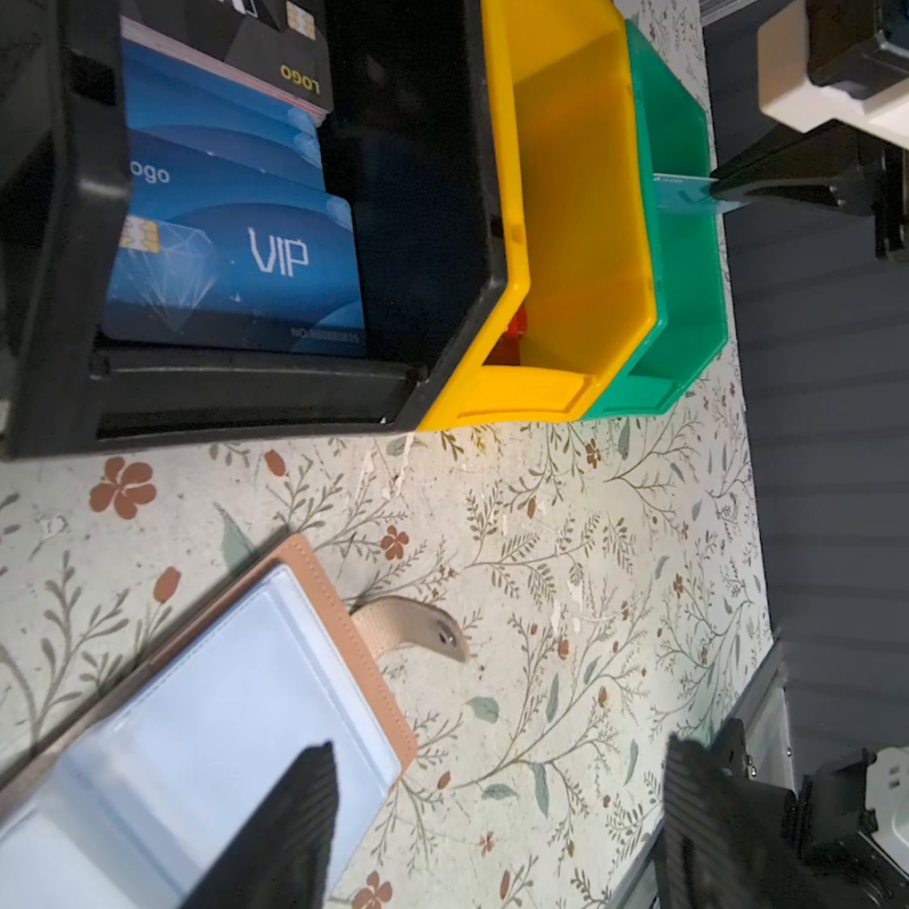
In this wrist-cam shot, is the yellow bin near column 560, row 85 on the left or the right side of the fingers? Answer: With respect to the fingers, the yellow bin near column 560, row 85 is located on the right.
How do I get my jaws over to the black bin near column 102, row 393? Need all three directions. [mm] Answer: The end effector reaches the black bin near column 102, row 393 with its fingertips after moving 83 mm to the left, 37 mm up and 58 mm forward.
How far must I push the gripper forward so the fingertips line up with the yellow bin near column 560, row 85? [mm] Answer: Only counting the approach direction, the yellow bin near column 560, row 85 is forward of the fingertip plane by 279 mm.
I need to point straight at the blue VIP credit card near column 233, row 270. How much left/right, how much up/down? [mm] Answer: Depth aside, aligning with the blue VIP credit card near column 233, row 270 needs a move of 76 mm to the left and 48 mm up.
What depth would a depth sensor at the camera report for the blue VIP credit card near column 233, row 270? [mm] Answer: The depth at the blue VIP credit card near column 233, row 270 is 178 mm.
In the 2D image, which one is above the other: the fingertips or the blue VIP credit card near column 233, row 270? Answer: The blue VIP credit card near column 233, row 270 appears above the fingertips in the 2D image.
